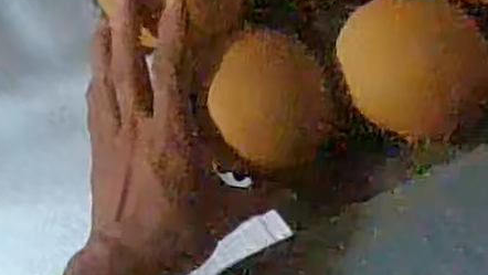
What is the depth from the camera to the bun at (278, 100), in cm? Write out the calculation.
Edge pixels: (269, 29), (269, 172)
Real span parallel to the image plane: about 8.9 cm
Span in pixels = 172 - 29 = 143 px
Focal length: about 810 px
Distance from the camera = focal length * real span / span in pixels = 810 * 8.9 / 143 = 50.4 cm
